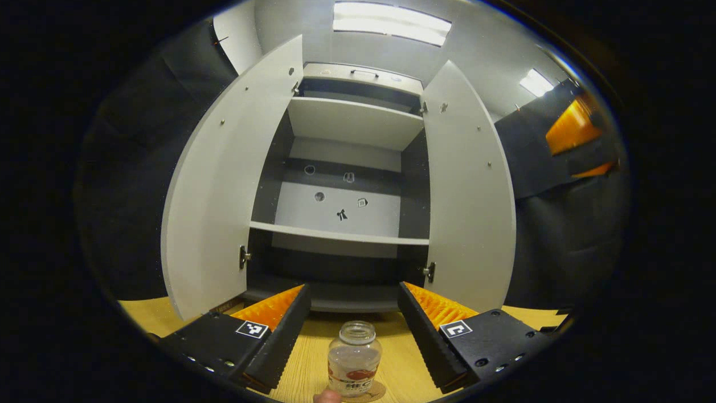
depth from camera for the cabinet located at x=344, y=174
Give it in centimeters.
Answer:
Approximately 70.6 cm.
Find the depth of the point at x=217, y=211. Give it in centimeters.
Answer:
Approximately 22.1 cm.
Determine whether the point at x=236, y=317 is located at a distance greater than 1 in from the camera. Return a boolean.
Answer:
True
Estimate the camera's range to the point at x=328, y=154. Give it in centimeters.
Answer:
Approximately 70.8 cm.
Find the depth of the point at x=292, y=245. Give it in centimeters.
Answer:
Approximately 58.9 cm.
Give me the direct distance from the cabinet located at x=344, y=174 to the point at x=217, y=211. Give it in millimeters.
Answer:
Approximately 530 mm.
